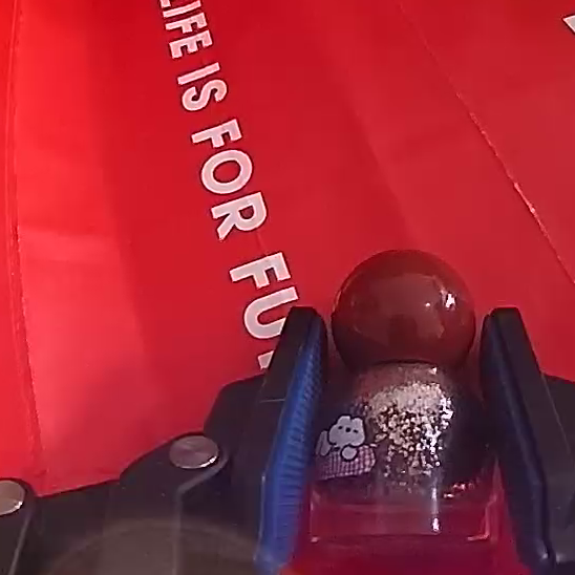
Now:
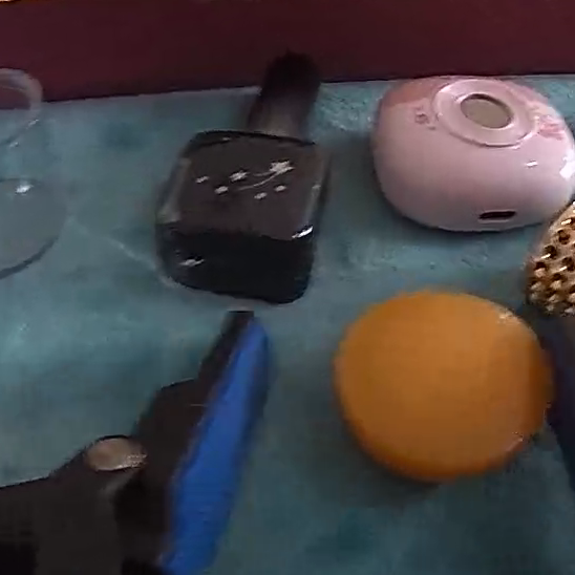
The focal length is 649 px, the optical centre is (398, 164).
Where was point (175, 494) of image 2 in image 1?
on the gripper
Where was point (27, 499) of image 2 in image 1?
on the gripper
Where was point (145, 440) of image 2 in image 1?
on the gripper
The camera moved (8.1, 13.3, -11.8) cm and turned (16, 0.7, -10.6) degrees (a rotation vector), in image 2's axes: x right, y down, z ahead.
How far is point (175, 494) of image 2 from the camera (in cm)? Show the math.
Same point in image 1: it moves with the camera, so can't triangulate
Depth ≈ 6.8 cm
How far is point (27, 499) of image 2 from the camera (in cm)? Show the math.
Same point in image 1: it moves with the camera, so can't triangulate
Depth ≈ 6.8 cm
